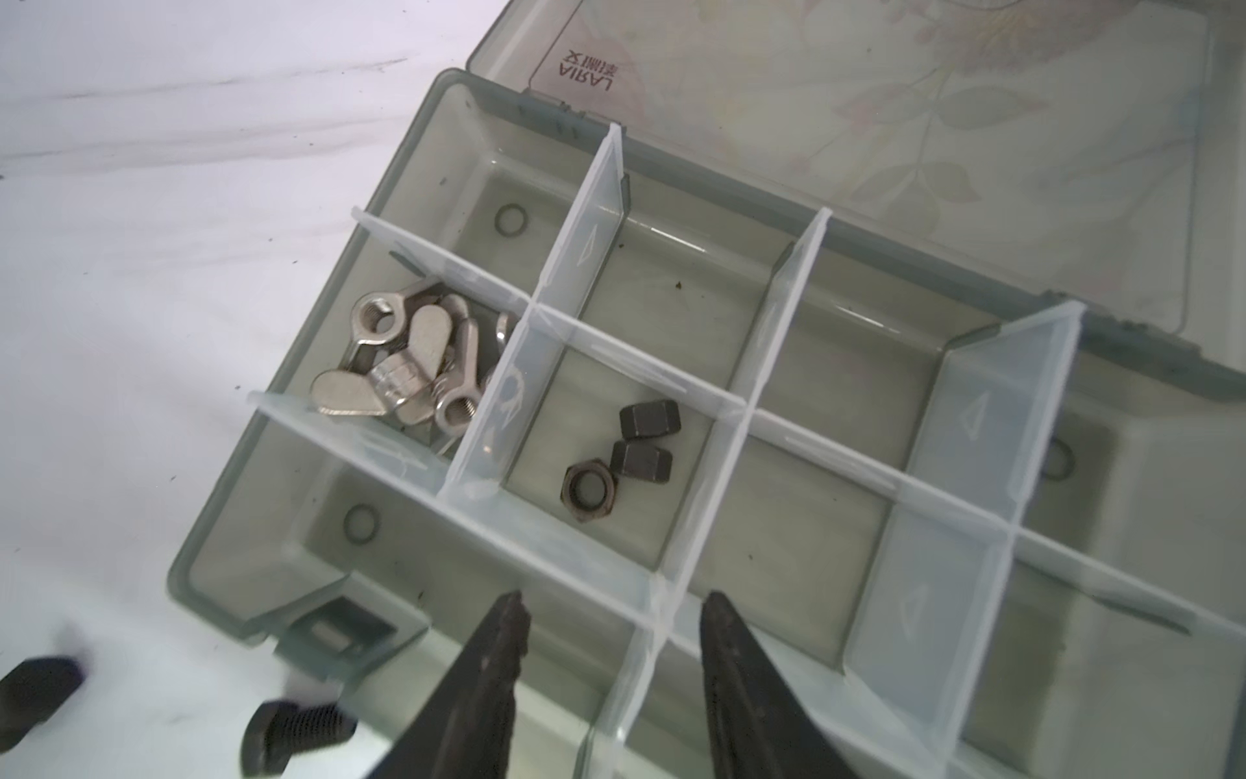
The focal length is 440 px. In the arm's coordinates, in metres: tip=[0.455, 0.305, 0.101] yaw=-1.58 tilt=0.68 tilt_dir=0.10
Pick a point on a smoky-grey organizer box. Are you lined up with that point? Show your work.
Smoky-grey organizer box: at (222, 539)
Where the gripper would land, going straight down: (610, 582)
Gap right in the picture ≈ -0.135 m
Gap up in the picture ≈ 0.007 m
Picture right, in the arm's axes = (cos(yaw), sin(yaw)) = (cos(-1.58), sin(-1.58)) = (-0.009, -1.000)
Picture up, in the arm's axes = (-sin(yaw), cos(yaw)) = (1.000, -0.009)
Move = gap right * picture right + gap up * picture up = -0.135 * (-0.009, -1.000) + 0.007 * (1.000, -0.009) = (0.008, 0.135) m
Goal = tip + move = (0.455, 0.305) + (0.008, 0.135) = (0.463, 0.440) m
Length of the move = sqrt(0.008^2 + 0.135^2) = 0.135 m
Lined up (within 0.02 m)? 0.135 >= 0.02, so no
